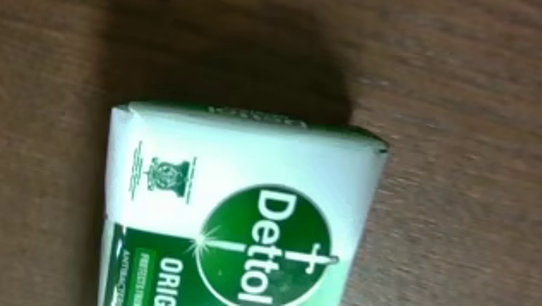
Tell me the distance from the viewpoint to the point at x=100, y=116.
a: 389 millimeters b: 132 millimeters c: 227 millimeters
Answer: b
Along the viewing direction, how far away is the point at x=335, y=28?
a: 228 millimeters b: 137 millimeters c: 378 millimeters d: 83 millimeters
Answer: b
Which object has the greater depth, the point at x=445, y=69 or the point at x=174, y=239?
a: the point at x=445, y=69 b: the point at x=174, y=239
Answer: a
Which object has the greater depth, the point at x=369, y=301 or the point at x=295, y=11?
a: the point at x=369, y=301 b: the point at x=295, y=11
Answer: a
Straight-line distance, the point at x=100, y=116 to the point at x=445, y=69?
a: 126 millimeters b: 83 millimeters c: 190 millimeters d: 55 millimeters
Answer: b
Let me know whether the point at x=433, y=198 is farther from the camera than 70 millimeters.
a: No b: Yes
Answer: b
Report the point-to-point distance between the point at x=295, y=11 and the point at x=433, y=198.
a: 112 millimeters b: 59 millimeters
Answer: b
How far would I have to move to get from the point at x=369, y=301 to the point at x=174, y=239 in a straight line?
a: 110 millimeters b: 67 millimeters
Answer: b
